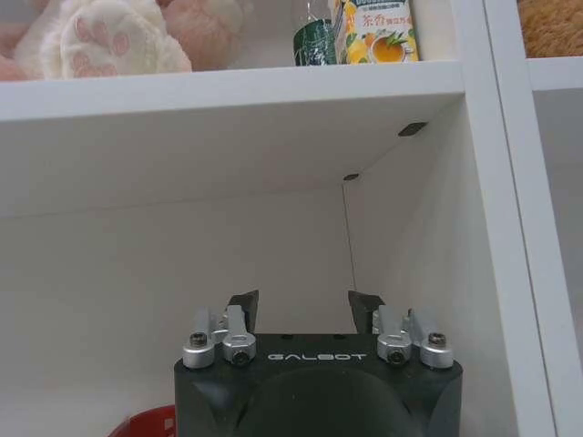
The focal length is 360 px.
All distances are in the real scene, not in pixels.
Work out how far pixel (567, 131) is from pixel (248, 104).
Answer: 25.4 centimeters
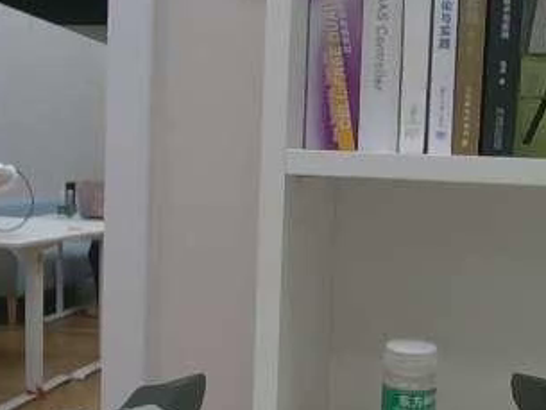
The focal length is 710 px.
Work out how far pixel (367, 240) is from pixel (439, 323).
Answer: 11.3 centimeters
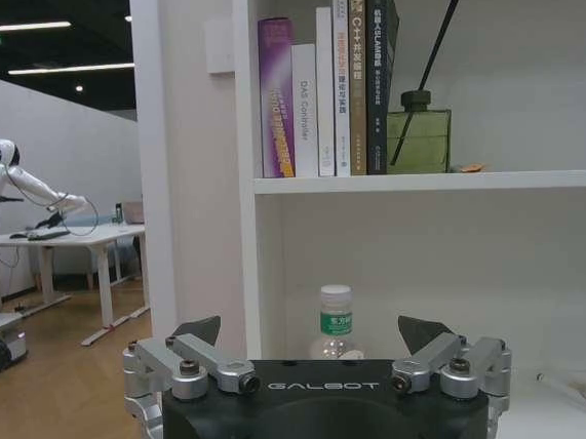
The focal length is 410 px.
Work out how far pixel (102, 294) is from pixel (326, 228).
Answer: 270.7 centimeters
